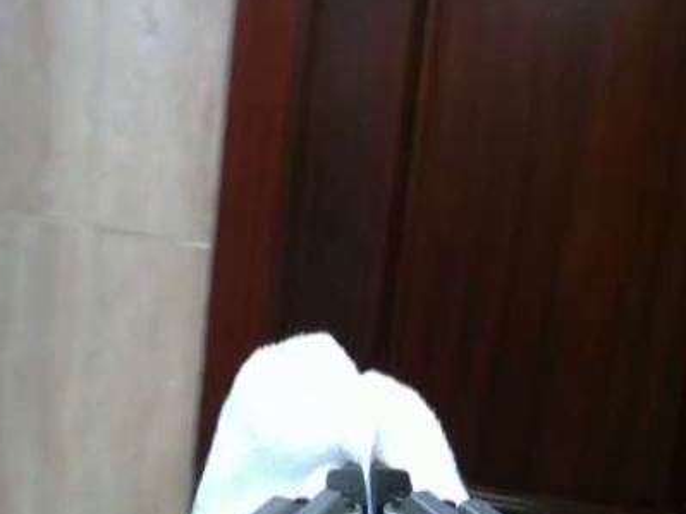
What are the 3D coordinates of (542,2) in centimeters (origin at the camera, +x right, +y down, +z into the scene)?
(24.5, -23.3, 70.1)

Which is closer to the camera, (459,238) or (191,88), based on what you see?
(191,88)

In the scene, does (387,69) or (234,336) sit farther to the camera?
(387,69)

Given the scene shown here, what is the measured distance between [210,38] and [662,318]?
23.96 inches

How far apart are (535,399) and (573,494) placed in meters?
0.110

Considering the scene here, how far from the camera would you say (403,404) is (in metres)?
0.214

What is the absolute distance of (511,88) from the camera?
70.2 cm

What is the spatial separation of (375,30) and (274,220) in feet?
0.785

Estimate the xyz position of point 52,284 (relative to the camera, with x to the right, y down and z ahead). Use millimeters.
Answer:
(-307, 22, 590)

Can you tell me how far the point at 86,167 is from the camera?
0.593m

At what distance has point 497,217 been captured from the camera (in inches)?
27.79

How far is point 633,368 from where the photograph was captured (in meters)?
0.719

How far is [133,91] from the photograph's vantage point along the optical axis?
1.958ft

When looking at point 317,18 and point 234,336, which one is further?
point 317,18

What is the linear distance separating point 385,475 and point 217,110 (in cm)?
47.6

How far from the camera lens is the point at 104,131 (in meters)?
0.595

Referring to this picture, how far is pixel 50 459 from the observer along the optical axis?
588 millimetres

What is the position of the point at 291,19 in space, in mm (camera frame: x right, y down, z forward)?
(-51, -178, 576)

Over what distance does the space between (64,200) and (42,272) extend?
62 millimetres

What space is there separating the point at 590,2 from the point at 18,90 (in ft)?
2.169

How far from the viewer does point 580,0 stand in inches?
27.66
